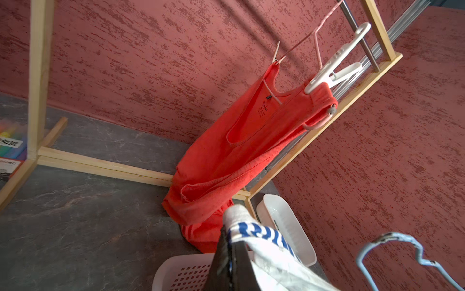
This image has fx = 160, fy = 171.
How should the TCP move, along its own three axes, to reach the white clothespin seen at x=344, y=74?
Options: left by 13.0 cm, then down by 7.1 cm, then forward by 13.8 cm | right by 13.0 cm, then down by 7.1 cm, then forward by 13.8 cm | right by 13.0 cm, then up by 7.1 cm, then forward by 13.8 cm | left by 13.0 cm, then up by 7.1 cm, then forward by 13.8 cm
right by 13.0 cm, then up by 7.1 cm, then forward by 13.8 cm
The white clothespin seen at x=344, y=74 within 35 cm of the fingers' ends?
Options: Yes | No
Yes
